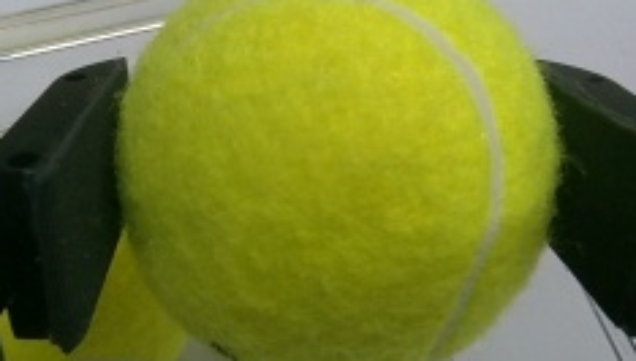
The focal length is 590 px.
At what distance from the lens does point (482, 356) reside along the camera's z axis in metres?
0.176

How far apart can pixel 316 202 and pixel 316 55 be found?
19mm

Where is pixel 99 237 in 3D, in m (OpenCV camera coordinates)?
(-0.033, 0.009, 0.089)

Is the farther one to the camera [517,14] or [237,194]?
[517,14]

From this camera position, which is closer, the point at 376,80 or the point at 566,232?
the point at 376,80

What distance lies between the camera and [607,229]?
88 millimetres

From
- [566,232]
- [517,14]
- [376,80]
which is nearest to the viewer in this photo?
[376,80]

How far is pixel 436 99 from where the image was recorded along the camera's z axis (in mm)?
76

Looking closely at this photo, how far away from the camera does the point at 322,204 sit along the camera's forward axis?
0.076 metres

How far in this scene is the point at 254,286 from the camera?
3.24 inches

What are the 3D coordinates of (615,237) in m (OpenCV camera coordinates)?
(0.042, 0.008, 0.086)

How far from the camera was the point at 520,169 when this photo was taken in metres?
0.081

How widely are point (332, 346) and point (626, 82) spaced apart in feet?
0.624

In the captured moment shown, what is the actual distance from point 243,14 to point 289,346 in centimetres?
4.8

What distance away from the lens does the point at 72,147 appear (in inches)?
3.11

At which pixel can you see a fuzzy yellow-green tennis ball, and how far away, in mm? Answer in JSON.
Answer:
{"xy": [330, 158], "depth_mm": 75}

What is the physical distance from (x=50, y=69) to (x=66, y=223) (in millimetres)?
135

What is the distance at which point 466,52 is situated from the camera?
0.079 metres
